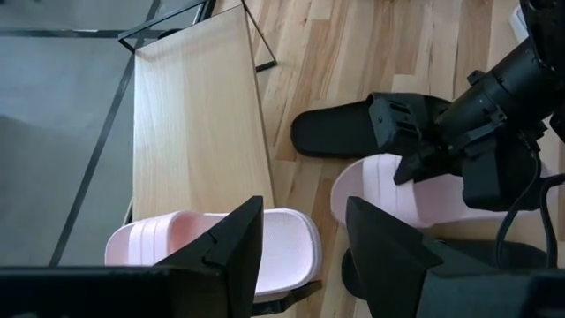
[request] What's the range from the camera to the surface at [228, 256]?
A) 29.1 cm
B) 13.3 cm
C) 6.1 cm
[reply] C
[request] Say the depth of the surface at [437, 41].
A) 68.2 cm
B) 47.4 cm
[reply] B
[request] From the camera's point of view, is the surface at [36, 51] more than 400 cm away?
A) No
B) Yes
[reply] A
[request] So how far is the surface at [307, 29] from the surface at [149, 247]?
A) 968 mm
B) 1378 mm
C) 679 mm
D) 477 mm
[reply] D
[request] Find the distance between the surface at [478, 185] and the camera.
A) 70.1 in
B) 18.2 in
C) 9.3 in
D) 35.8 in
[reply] C
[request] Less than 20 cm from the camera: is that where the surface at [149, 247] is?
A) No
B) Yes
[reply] A
